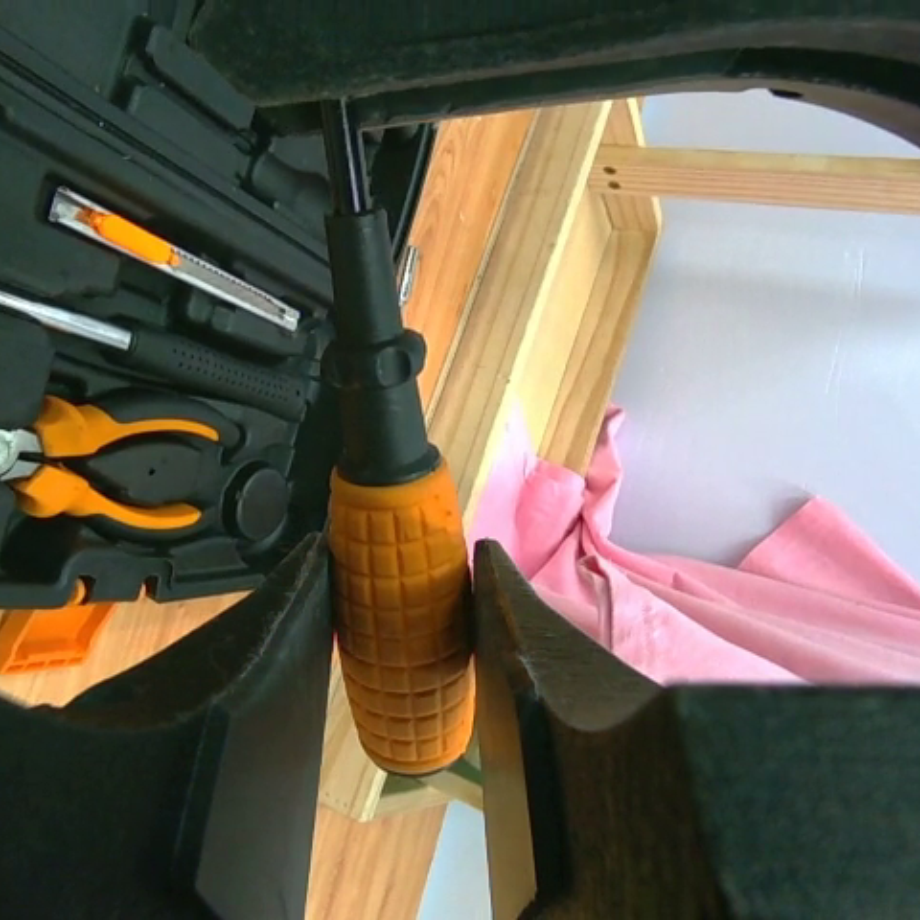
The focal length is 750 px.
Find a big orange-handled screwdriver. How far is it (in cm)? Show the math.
Location: (393, 528)
Edge pixels: (360, 130), (418, 774)
Size in pixels = sqrt((418 - 360)^2 + (774 - 130)^2) = 647 px
True size: about 11.1 cm
Depth = focal length * true size / size in pixels = 750 * 11.1 / 647 = 12.9 cm
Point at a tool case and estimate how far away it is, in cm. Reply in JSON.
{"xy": [87, 96], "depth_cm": 22.0}
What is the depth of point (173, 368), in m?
0.283
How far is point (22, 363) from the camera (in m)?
0.226
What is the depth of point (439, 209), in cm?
47.4
